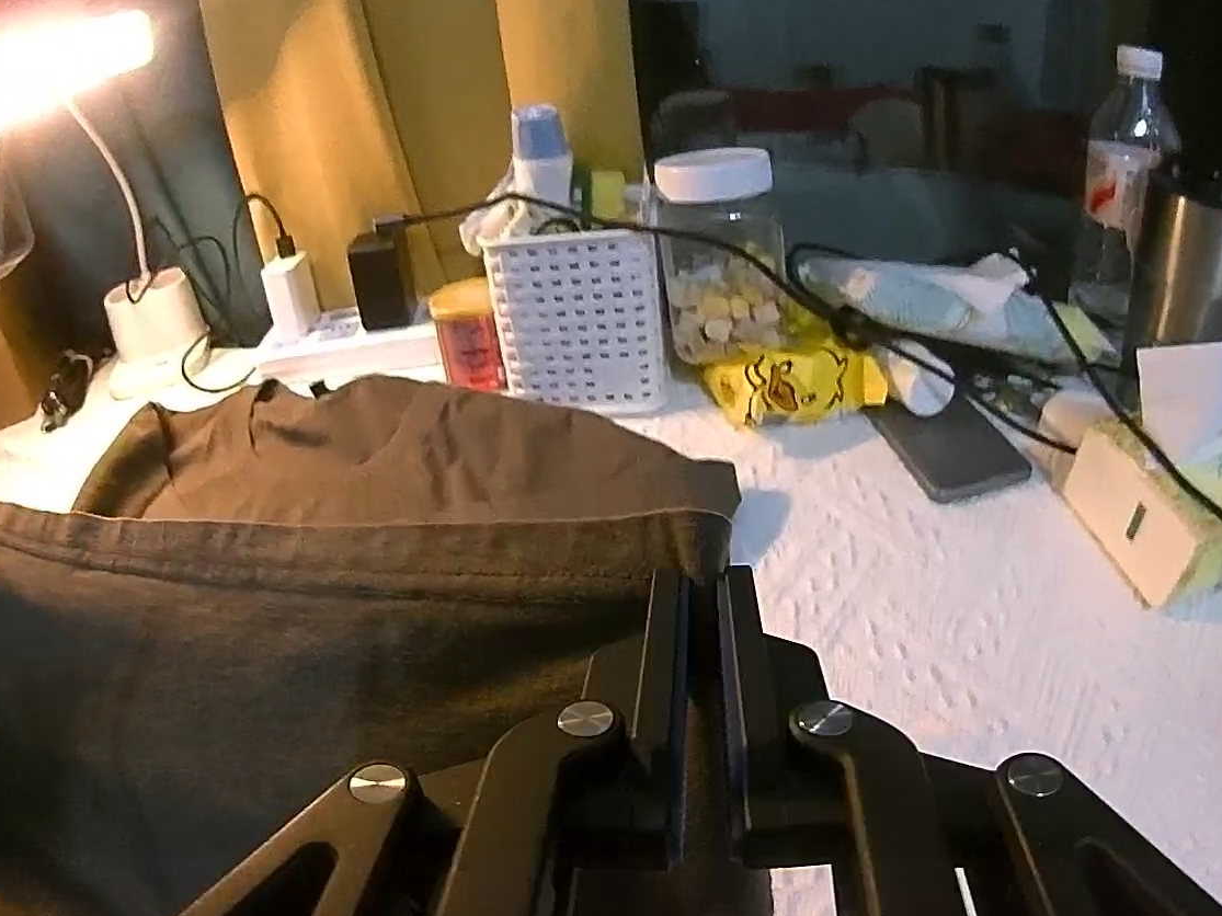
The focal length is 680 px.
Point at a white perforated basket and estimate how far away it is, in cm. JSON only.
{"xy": [574, 302], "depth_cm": 35.0}
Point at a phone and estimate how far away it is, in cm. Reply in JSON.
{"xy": [958, 456], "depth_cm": 32.9}
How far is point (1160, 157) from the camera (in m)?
0.324
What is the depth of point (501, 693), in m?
0.144
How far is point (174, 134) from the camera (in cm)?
37.1
